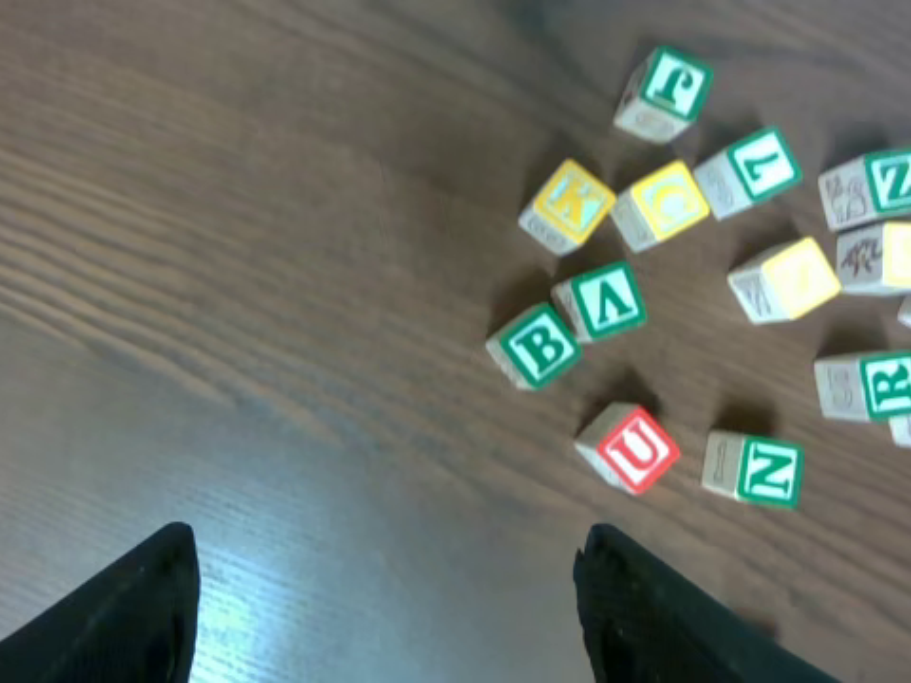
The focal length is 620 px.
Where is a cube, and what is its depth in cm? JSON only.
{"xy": [665, 97], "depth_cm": 29.3}
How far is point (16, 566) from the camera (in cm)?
30.1
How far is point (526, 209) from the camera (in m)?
0.30
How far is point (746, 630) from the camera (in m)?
0.06
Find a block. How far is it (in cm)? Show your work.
Pixel: (566, 209)
Opposite edges: (541, 241), (593, 178)
Span in pixels = sqrt((593 - 541)^2 + (241 - 178)^2) = 82 px
Physical span: about 3.8 cm
Distance = focal length * physical span / span in pixels = 620 * 3.8 / 82 = 28.7 cm
